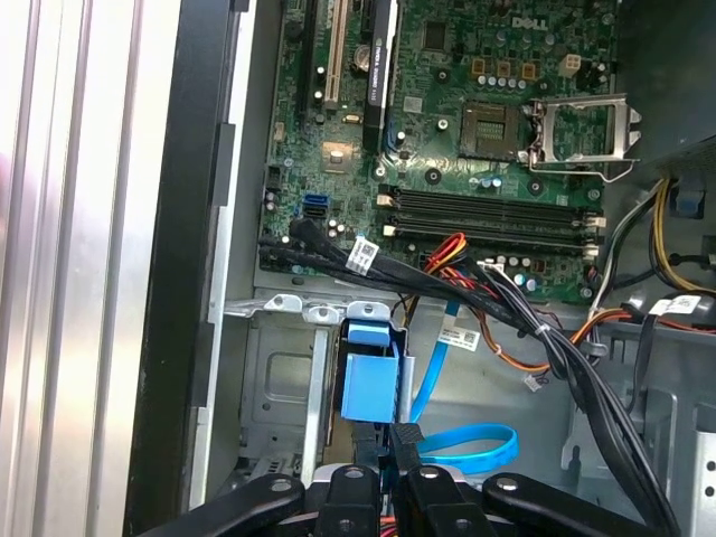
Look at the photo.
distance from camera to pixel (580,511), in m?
0.10
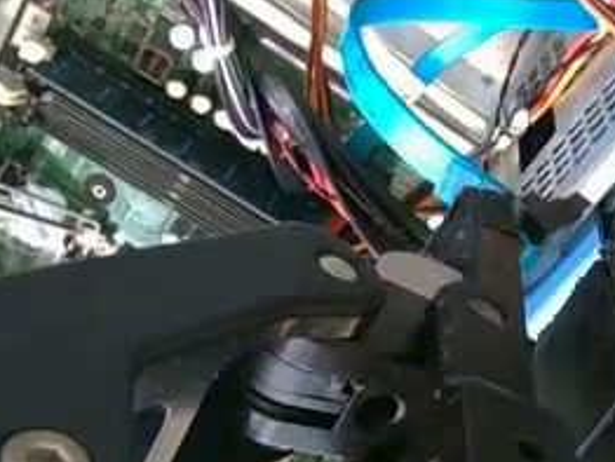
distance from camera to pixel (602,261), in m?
0.15
